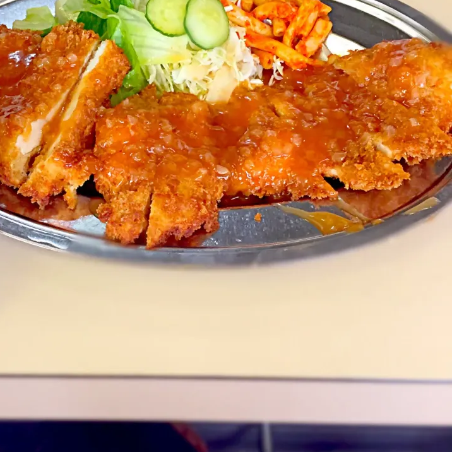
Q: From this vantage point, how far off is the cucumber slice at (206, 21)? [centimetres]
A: 51.9 centimeters
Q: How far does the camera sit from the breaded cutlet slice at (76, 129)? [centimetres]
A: 48.4 centimeters
